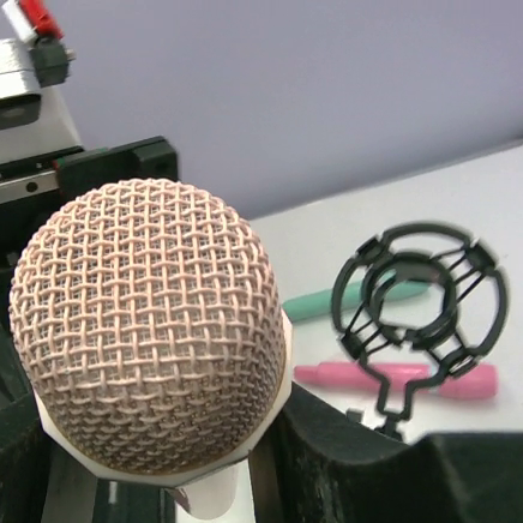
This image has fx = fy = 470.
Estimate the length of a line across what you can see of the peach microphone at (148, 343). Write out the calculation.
True span: about 5.5 cm
Endpoints: (108, 477), (195, 188)
Apparent span = sqrt((195 - 108)^2 + (477 - 188)^2) = 302 px
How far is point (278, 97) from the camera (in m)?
0.766
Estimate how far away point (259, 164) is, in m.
0.857
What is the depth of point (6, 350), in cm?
22.3
